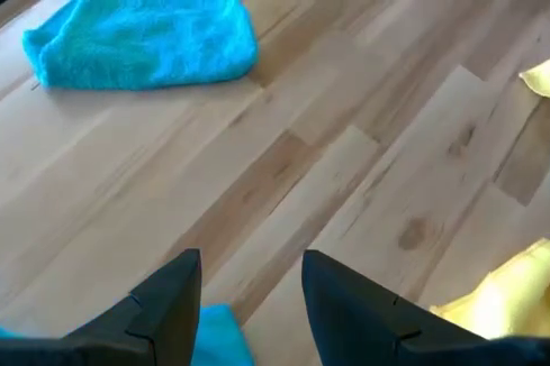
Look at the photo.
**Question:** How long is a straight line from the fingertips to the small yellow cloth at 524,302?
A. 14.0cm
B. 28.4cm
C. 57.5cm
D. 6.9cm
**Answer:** B

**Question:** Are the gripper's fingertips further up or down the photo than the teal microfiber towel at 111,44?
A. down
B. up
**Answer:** A

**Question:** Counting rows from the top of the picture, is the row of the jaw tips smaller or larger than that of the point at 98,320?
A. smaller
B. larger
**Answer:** A

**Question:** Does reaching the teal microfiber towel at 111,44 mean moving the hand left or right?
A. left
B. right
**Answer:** A

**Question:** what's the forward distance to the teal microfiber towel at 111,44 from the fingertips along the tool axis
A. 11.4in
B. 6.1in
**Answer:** A

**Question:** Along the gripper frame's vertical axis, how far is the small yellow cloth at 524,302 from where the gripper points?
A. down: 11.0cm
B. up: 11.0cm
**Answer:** A

